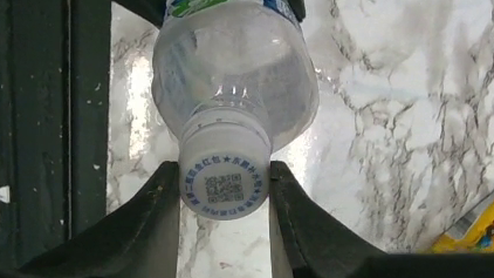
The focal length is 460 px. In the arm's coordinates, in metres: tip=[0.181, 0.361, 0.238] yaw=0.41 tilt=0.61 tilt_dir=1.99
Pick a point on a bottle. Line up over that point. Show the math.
Bottle: at (233, 87)
Going straight down, the gripper lands at: (226, 171)
Error right in the image ≈ 0.002 m
Error up in the image ≈ 0.023 m
Image right, in the arm's axes = (cos(yaw), sin(yaw)) = (cos(0.41), sin(0.41)) = (0.917, 0.399)
Image up, in the arm's axes = (-sin(yaw), cos(yaw)) = (-0.399, 0.917)
Move = error right * image right + error up * image up = 0.002 * (0.917, 0.399) + 0.023 * (-0.399, 0.917) = (-0.007, 0.022) m
Goal = tip + move = (0.181, 0.361) + (-0.007, 0.022) = (0.174, 0.383) m
Distance to move = sqrt((-0.007)^2 + 0.022^2) = 0.023 m
Lined up already (within 0.02 m)? 0.023 >= 0.02, so no
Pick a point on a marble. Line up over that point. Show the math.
Marble: at (459, 28)
Going straight down, the gripper lands at: (226, 171)
Error right in the image ≈ 0.172 m
Error up in the image ≈ 0.025 m
Image right, in the arm's axes = (cos(yaw), sin(yaw)) = (cos(0.41), sin(0.41)) = (0.917, 0.399)
Image up, in the arm's axes = (-sin(yaw), cos(yaw)) = (-0.399, 0.917)
Move = error right * image right + error up * image up = 0.172 * (0.917, 0.399) + 0.025 * (-0.399, 0.917) = (0.148, 0.092) m
Goal = tip + move = (0.181, 0.361) + (0.148, 0.092) = (0.329, 0.453) m
Distance to move = sqrt(0.148^2 + 0.092^2) = 0.174 m
Lined up already (within 0.02 m)? 0.174 >= 0.02, so no
